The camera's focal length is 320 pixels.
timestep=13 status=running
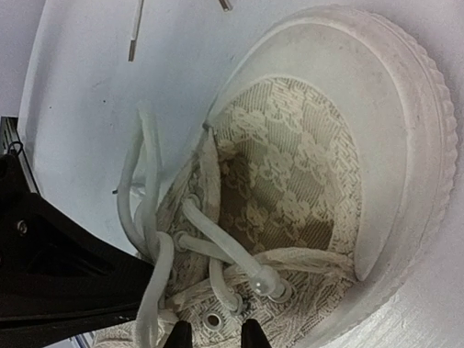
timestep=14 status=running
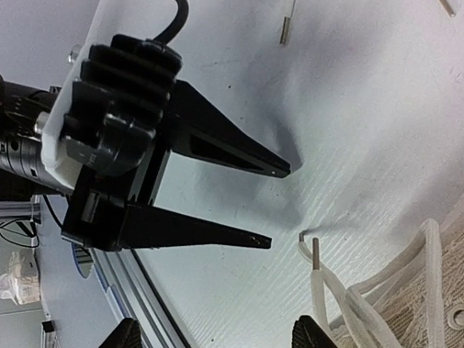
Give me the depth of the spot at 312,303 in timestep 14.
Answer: About 17.2 centimeters.
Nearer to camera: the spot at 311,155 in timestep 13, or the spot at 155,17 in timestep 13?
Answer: The spot at 311,155 in timestep 13.
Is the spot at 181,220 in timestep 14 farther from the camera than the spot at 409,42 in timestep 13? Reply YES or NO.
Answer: YES.
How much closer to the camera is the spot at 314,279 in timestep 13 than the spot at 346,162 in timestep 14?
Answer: 7.4 centimeters.
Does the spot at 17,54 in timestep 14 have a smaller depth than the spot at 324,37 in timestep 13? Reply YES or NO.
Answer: NO.
